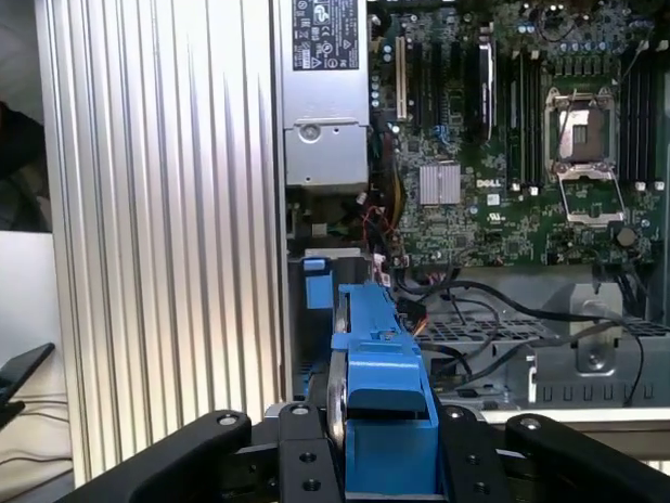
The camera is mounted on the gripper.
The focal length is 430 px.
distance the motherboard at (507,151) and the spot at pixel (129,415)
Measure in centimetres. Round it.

56 centimetres.

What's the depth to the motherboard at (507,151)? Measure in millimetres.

482 millimetres.

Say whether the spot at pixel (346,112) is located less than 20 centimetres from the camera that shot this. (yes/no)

No.

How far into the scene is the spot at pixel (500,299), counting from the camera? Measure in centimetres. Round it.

50 centimetres.

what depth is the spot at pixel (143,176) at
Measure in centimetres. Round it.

52 centimetres.

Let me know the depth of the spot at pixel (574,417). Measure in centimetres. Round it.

37 centimetres.

